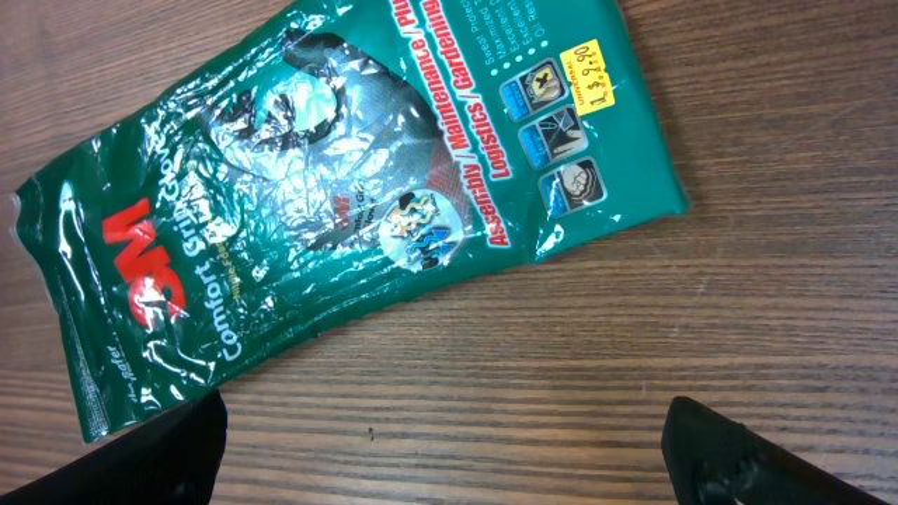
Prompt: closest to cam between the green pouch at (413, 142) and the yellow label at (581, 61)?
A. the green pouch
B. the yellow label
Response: B.

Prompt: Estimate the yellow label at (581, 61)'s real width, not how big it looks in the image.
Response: 1.1 cm

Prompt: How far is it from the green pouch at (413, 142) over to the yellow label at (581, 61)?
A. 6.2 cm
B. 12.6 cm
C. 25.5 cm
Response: A.

